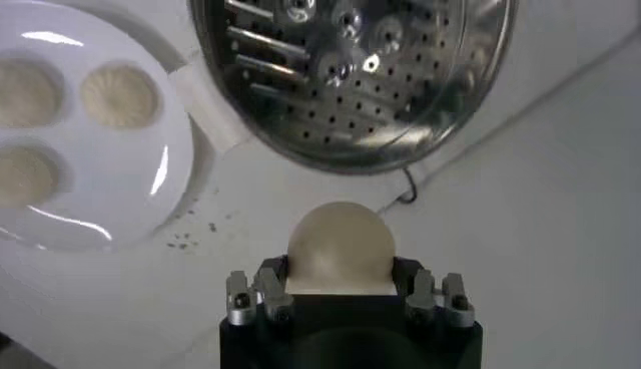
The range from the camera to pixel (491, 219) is 0.633m.
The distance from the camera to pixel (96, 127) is 0.449m.
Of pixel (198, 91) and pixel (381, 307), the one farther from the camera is pixel (198, 91).
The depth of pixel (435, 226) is 0.623m.
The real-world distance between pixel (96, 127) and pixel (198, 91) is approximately 0.217m.
